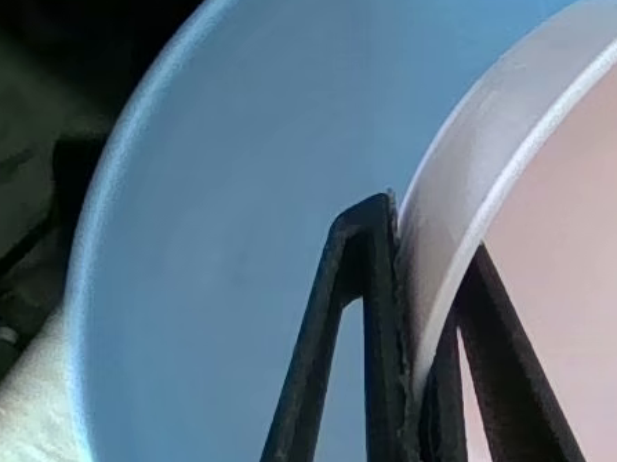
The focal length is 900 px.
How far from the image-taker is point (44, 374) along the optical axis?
8.25 inches

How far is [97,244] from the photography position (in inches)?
7.66

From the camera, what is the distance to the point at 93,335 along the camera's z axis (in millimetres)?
197

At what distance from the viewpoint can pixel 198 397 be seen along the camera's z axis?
207 millimetres

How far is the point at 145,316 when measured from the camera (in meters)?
0.200

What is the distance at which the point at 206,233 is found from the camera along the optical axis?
0.202 metres

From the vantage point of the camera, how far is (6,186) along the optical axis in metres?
0.206
